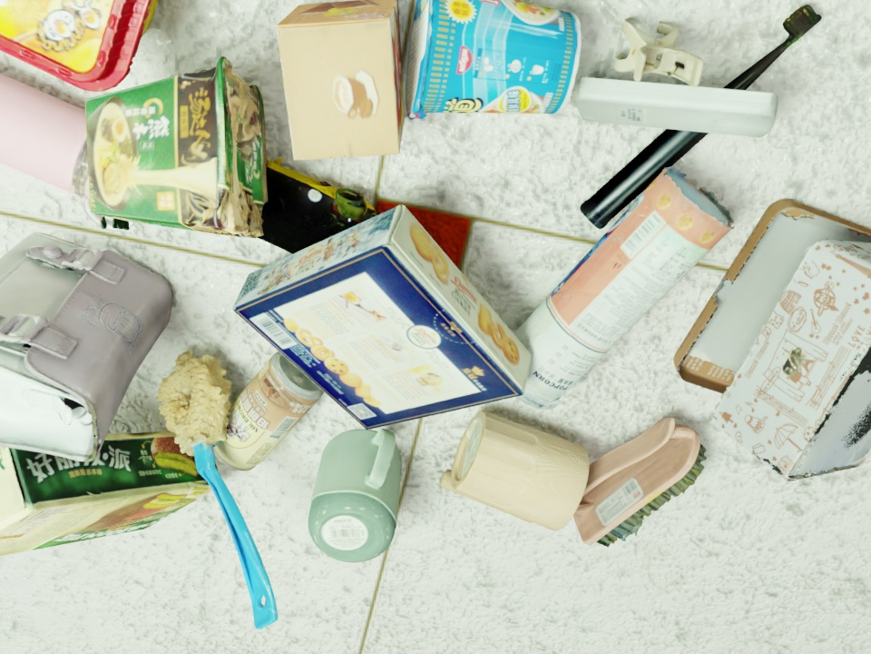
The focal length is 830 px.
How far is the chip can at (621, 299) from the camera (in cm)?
67.5
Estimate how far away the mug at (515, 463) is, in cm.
79.0
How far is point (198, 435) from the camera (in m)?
0.72
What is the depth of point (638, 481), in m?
0.75
